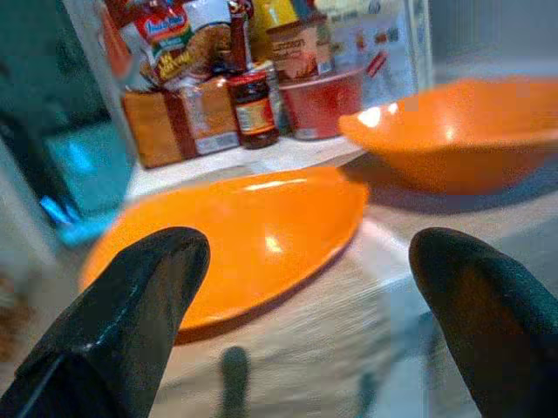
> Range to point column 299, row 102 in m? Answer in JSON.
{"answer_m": 0.482}
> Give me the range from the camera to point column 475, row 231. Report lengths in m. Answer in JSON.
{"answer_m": 0.229}
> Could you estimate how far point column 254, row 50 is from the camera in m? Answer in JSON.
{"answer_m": 0.564}
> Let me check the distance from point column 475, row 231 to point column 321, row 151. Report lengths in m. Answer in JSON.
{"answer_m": 0.255}
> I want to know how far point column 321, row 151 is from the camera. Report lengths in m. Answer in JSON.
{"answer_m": 0.456}
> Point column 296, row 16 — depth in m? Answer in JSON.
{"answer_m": 0.544}
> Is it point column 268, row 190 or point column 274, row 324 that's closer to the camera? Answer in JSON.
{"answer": "point column 274, row 324"}
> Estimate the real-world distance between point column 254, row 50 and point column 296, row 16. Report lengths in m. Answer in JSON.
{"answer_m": 0.084}
